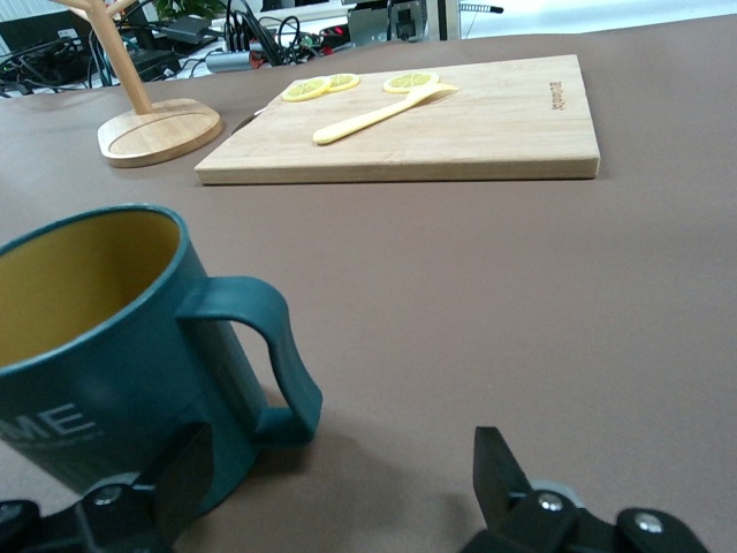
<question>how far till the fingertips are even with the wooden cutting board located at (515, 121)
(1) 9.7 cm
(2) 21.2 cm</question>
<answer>2</answer>
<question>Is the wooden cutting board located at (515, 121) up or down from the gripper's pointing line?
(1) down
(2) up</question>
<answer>2</answer>
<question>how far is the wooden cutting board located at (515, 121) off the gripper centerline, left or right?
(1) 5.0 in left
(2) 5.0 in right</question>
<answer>2</answer>
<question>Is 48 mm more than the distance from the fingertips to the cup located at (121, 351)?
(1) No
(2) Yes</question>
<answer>1</answer>
